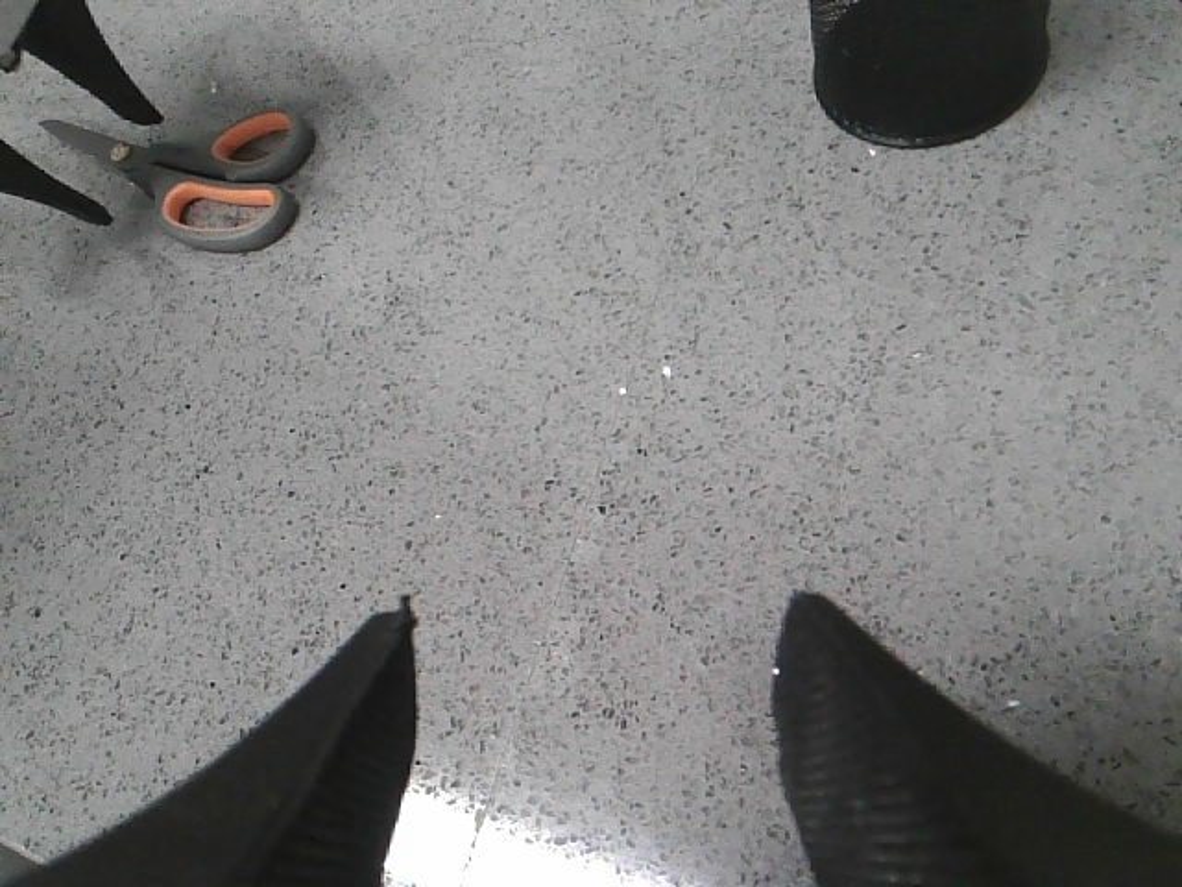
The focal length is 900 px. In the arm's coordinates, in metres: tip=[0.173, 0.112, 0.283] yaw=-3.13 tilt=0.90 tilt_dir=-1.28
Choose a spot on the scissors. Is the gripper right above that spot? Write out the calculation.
Scissors: pixel (207, 176)
Where the gripper would land: (799, 793)
Gap right in the picture: about -0.240 m
Gap up in the picture: about 0.291 m
Picture right, in the arm's axes = (cos(yaw), sin(yaw)) = (cos(-3.13), sin(-3.13)) = (-1.000, -0.012)
Picture up, in the arm's axes = (-sin(yaw), cos(yaw)) = (0.012, -1.000)
Move = gap right * picture right + gap up * picture up = -0.240 * (-1.000, -0.012) + 0.291 * (0.012, -1.000) = (0.243, -0.288) m
New position = tip + move = (0.173, 0.112) + (0.243, -0.288) = (0.416, -0.176) m
Distance to move = sqrt(0.243^2 + (-0.288)^2) = 0.377 m
Lined up (within 0.02 m)? 0.377 >= 0.02, so no
